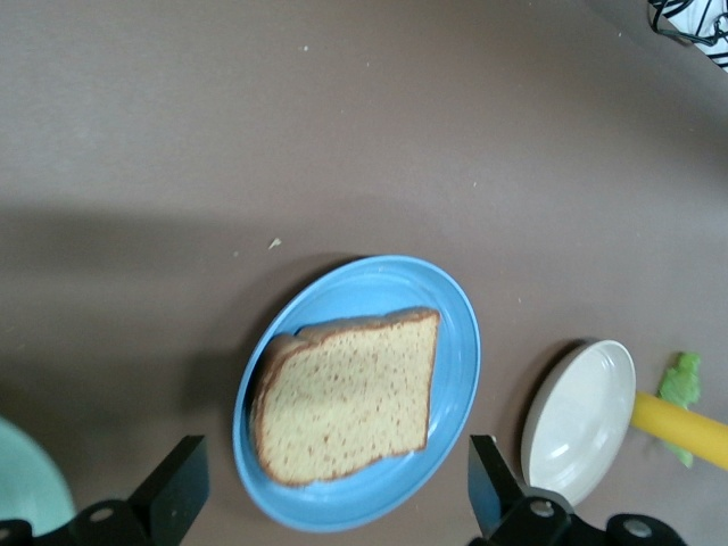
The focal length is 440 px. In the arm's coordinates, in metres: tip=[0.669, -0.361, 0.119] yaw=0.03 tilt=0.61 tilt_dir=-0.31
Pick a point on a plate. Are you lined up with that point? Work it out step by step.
Plate: at (380, 284)
Where the gripper would land if it went straight down: (233, 332)
Gap right in the image ≈ 0.104 m
Gap up in the image ≈ 0.014 m
Image right, in the arm's axes = (cos(yaw), sin(yaw)) = (cos(0.03), sin(0.03)) = (1.000, 0.030)
Image up, in the arm's axes = (-sin(yaw), cos(yaw)) = (-0.030, 1.000)
Move = gap right × image right + gap up × image up = 0.104 × (1.000, 0.030) + 0.014 × (-0.030, 1.000) = (0.104, 0.017) m
New position = tip + move = (0.669, -0.361) + (0.104, 0.017) = (0.773, -0.344) m
Length of the move = √(0.104² + 0.017²) = 0.105 m
Lined up (within 0.02 m)? 0.105 ≥ 0.02, so no
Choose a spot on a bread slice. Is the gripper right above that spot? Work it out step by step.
Bread slice: at (342, 389)
Where the gripper would land if it went straight down: (233, 332)
Gap right in the image ≈ 0.064 m
Gap up in the image ≈ -0.050 m
Image right, in the arm's axes = (cos(yaw), sin(yaw)) = (cos(0.03), sin(0.03)) = (1.000, 0.030)
Image up, in the arm's axes = (-sin(yaw), cos(yaw)) = (-0.030, 1.000)
Move = gap right × image right + gap up × image up = 0.064 × (1.000, 0.030) + (-0.050) × (-0.030, 1.000) = (0.066, -0.048) m
New position = tip + move = (0.669, -0.361) + (0.066, -0.048) = (0.735, -0.409) m
Length of the move = √(0.066² + (-0.048)²) = 0.082 m
Lined up (within 0.02 m)? 0.082 ≥ 0.02, so no
